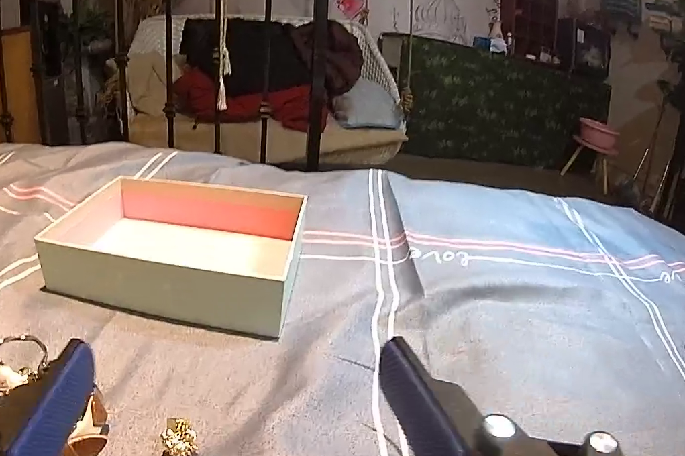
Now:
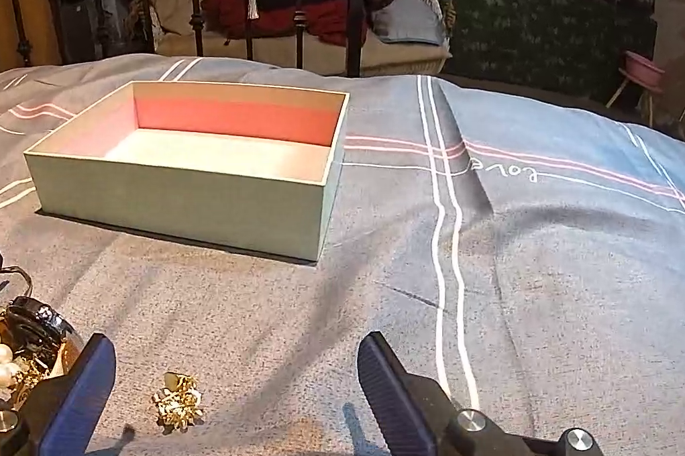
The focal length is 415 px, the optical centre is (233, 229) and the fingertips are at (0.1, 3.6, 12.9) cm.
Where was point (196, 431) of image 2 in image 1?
out of view
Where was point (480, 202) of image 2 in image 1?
[415, 286]
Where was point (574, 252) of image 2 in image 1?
[496, 321]
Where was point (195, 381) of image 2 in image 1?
[190, 425]
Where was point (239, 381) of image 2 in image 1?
[222, 425]
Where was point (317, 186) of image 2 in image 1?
[278, 281]
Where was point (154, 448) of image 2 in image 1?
out of view
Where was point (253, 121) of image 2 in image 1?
[224, 217]
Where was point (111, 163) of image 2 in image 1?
[110, 255]
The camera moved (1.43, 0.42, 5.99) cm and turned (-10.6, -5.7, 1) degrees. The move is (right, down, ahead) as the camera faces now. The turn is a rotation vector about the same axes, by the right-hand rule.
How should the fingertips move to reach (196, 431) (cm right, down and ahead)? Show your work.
Match in image 1: out of view, so can't triangulate
Depth by eye ≈ 13.4 cm
Right of the camera ≈ -1.3 cm
Down from the camera ≈ 7.2 cm
Offset = (right, down, depth) - fingertips = (-1.3, 7.2, 13.4) - (0.1, 3.6, 12.9) = (-1.4, 3.6, 0.5) cm
If I closed now, would that point be between the fingertips? no
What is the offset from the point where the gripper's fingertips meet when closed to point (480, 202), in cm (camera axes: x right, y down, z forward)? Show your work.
Match in image 1: (415, 286)
Lens distortion: too large to triangulate
Depth by eye ≈ 24.1 cm
Right of the camera ≈ 16.5 cm
Down from the camera ≈ -1.8 cm
Offset = (right, down, depth) - fingertips = (16.5, -1.8, 24.1) - (0.1, 3.6, 12.9) = (16.4, -5.4, 11.2) cm
If I closed now, would that point be between the fingertips? no
